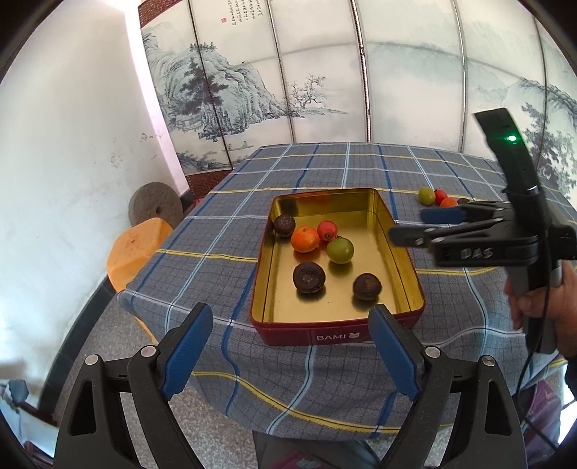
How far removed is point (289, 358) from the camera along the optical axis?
0.216m

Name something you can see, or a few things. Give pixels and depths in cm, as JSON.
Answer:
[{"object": "round millstone", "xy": [155, 208], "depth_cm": 142.6}, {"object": "green fruit", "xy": [340, 250], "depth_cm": 28.3}, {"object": "red fruit", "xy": [326, 230], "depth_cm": 32.3}, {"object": "orange stool", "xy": [135, 245], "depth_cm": 73.2}]

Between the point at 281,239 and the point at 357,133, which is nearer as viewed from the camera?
the point at 281,239

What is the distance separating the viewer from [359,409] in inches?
6.37

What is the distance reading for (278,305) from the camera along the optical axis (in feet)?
0.879

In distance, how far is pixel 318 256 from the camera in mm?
320

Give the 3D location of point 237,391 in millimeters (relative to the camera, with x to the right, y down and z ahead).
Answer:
(-73, 205, 253)

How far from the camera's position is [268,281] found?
0.292 metres

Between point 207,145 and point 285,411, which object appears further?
point 207,145

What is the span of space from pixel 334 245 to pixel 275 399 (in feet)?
0.688

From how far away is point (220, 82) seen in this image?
1066 mm

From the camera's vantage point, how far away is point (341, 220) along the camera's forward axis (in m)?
0.370

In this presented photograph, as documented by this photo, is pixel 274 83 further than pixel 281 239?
Yes

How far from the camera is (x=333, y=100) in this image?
3.060 feet

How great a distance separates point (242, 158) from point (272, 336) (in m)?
1.449

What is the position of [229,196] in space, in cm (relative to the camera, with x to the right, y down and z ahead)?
(-14.4, -11.4, 51.3)

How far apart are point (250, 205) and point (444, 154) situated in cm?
63.9

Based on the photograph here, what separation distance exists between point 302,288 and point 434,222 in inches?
6.89
